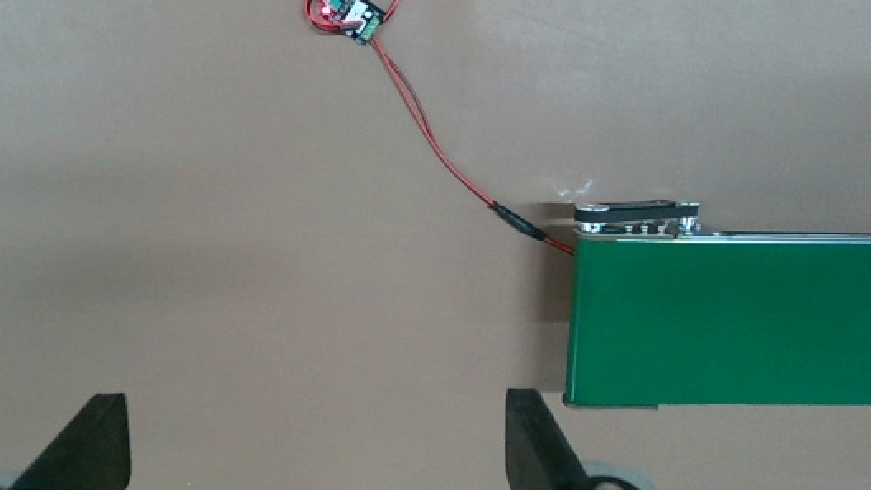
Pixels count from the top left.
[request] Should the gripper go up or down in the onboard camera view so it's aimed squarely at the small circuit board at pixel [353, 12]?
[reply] up
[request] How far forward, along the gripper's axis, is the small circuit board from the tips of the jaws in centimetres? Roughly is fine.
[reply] roughly 42cm
